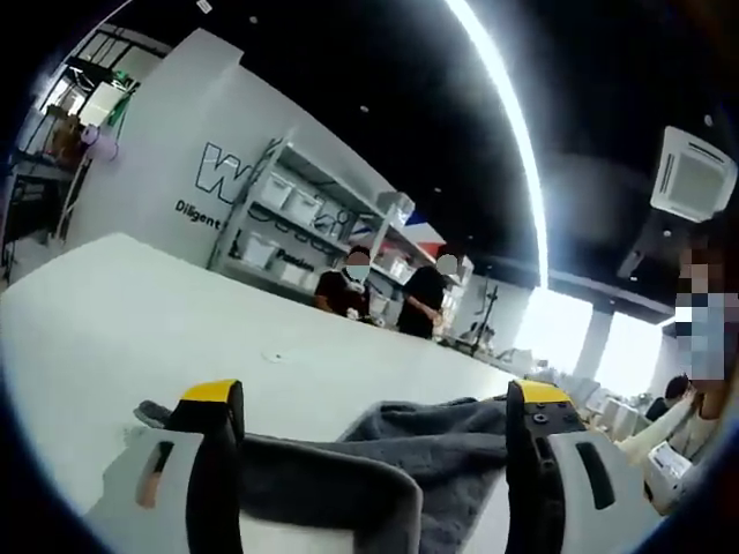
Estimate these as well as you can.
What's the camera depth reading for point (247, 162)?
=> about 2.12 metres
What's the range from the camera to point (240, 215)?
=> about 1.70 metres
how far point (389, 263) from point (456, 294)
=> about 2.63 metres
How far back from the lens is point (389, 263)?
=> about 3.24 metres
